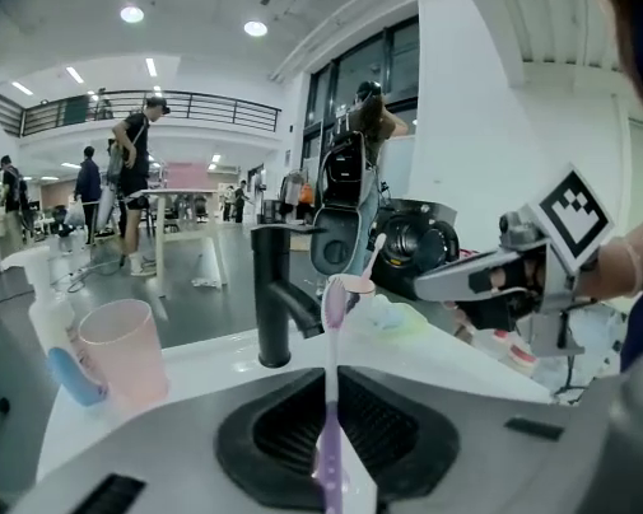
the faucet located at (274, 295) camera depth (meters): 0.2
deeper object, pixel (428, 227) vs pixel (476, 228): pixel (476, 228)
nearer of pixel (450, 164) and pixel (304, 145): pixel (450, 164)
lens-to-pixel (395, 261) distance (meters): 1.7
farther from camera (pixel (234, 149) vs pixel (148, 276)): pixel (234, 149)
